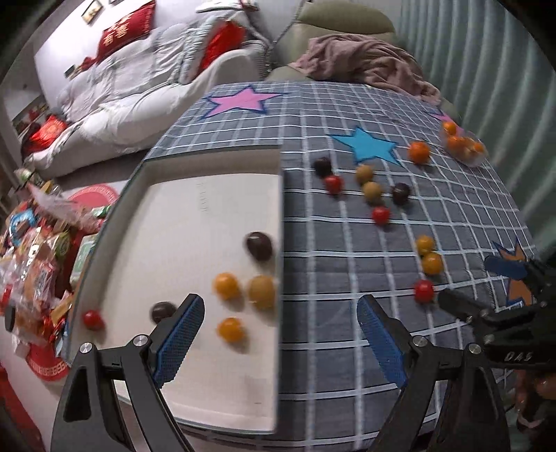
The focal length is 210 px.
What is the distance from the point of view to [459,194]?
0.248m

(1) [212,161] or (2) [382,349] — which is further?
(1) [212,161]

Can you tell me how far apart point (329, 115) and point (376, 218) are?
0.273 metres

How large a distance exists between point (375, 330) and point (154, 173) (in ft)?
1.084

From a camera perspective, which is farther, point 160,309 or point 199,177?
point 199,177

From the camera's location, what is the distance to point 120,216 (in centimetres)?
21.9

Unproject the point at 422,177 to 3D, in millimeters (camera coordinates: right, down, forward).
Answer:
(215, -92, 265)

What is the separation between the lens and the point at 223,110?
41.1cm

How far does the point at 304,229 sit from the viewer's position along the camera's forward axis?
0.221 meters

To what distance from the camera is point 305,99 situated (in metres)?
0.431

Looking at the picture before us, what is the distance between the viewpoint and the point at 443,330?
0.150m

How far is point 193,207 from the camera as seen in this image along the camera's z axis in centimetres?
24.2

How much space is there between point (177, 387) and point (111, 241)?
0.606 feet

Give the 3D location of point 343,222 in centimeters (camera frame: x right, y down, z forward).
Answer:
(6.9, -1.6, 22.5)

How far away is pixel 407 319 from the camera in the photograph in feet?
0.533

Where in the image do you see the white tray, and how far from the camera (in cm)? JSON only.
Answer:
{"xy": [195, 209], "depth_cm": 24.0}

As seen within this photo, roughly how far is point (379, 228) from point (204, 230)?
0.191m
